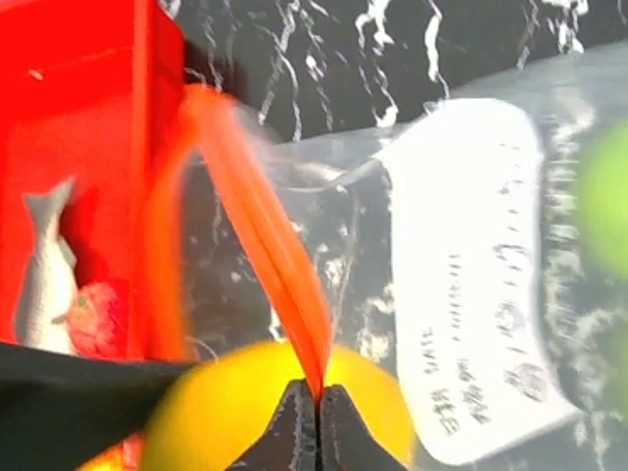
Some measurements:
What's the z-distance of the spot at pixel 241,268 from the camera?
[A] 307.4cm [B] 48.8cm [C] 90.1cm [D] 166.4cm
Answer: [B]
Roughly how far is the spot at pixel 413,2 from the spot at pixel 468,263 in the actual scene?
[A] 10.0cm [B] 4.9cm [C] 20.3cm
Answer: [C]
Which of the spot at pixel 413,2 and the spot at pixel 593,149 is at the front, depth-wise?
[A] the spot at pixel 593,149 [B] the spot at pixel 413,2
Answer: [A]
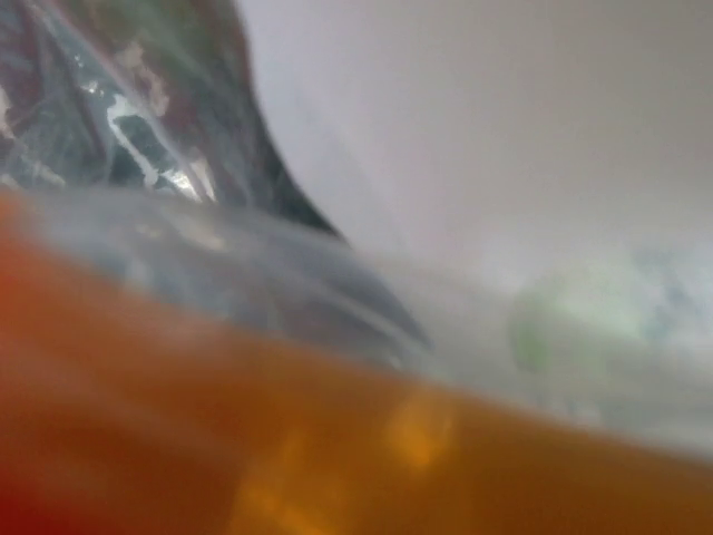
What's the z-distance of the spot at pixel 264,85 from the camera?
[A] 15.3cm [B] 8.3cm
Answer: [A]
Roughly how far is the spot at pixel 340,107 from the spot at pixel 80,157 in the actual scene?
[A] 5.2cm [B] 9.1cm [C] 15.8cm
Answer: [B]
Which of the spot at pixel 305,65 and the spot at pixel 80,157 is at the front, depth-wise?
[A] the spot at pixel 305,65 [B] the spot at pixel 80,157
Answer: [B]
